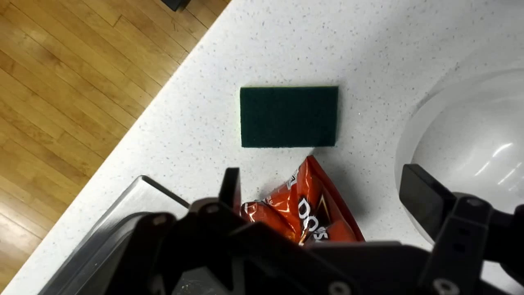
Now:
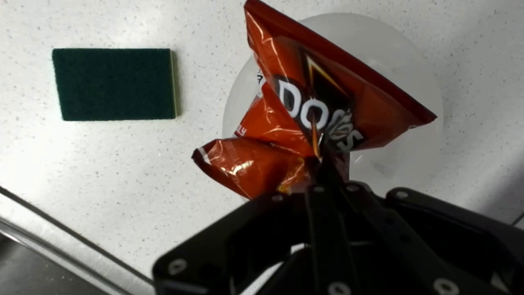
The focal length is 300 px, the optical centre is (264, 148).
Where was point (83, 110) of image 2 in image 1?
[260, 139]
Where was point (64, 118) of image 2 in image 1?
[242, 145]
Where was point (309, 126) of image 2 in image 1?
moved
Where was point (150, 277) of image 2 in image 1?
on the gripper
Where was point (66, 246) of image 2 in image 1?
hidden
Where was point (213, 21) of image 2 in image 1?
[374, 59]
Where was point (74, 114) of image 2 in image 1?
[252, 143]
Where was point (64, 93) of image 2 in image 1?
[246, 125]
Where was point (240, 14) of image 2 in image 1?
[399, 53]
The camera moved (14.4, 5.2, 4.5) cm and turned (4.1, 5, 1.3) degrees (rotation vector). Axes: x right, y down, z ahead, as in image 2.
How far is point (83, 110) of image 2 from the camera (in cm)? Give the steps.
In image 1: (260, 139)
Lens distortion: small
Without the rotation = (260, 139) rotated by (-4.1, -5, -1.3) degrees = (234, 161)
Parallax in x = 234 − 83 = 151 px
Pixels from centre = 234 − 264 = -30 px
Depth = (focal length × move right − pixels from centre × move ahead) ÷ parallax = (300 × 14.4 − (-30) × 4.5) ÷ 151 = (4320 − (-135)) ÷ 151 = 4455 ÷ 151 = 29.5 cm
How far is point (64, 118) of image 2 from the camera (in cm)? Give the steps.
In image 1: (242, 145)
Lens distortion: small
Without the rotation = (242, 145) rotated by (-4.1, -5, -1.3) degrees = (216, 167)
Parallax in x = 216 − 64 = 152 px
Pixels from centre = 216 − 264 = -48 px
Depth = (focal length × move right − pixels from centre × move ahead) ÷ parallax = (300 × 14.4 − (-48) × 4.5) ÷ 152 = (4320 − (-216)) ÷ 152 = 4536 ÷ 152 = 29.8 cm
